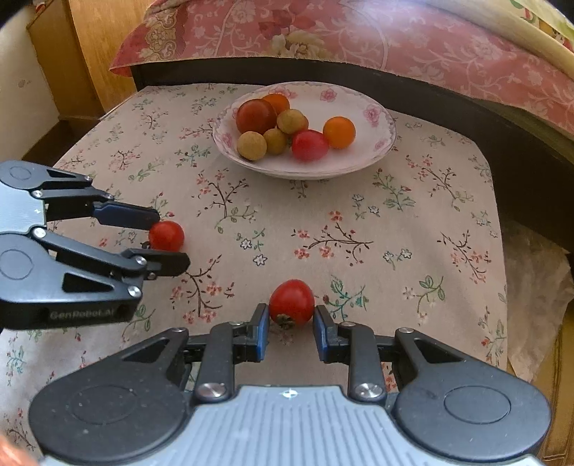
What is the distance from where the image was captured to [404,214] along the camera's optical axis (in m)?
0.212

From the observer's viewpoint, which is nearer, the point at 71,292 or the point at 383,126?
the point at 71,292

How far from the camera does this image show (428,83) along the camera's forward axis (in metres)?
0.248

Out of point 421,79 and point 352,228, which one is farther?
point 421,79

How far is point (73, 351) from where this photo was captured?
0.510 ft

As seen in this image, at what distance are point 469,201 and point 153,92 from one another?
0.510 metres

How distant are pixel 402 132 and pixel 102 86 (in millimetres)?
865

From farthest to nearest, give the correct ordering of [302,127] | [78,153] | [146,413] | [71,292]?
[78,153]
[302,127]
[71,292]
[146,413]

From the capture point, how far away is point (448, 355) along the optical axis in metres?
0.067

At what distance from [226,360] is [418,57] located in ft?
1.159

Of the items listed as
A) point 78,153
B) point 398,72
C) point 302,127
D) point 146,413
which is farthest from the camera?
point 78,153

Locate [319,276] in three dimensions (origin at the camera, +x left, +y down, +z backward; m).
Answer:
(-0.022, 0.019, -0.188)

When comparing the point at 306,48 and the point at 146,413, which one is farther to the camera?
the point at 306,48

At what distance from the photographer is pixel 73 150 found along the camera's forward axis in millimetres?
304

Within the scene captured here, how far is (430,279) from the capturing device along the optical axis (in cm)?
18.0

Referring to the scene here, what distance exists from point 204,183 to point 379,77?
250 mm

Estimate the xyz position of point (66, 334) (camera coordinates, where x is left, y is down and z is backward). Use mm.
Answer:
(192, 74, -163)

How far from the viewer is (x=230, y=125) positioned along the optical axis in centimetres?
25.8

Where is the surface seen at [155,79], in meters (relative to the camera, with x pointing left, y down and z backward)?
(0.253, -0.323, -0.386)

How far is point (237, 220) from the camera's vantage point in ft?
0.719

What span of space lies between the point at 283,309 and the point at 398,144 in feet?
0.758

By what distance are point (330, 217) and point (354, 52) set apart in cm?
23.0

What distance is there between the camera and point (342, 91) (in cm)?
27.9
